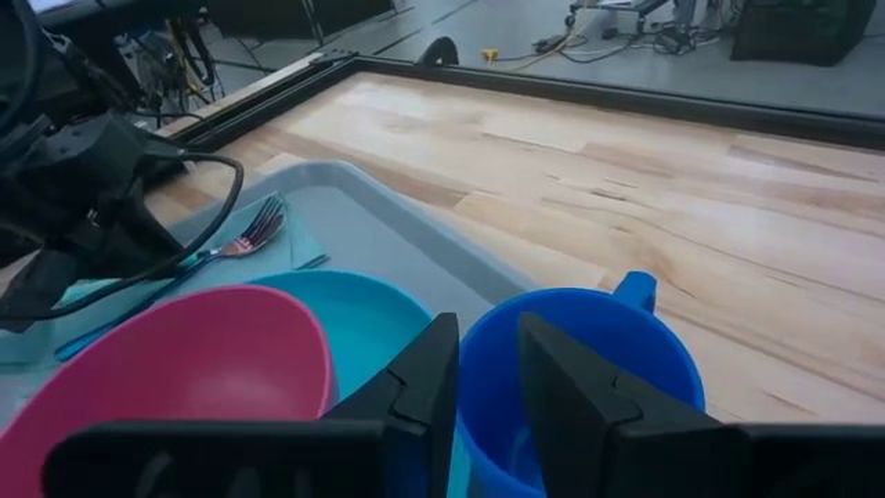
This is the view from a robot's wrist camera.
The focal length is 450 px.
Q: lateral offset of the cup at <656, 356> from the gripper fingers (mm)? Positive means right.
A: 71
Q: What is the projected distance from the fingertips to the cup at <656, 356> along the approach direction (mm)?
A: 52
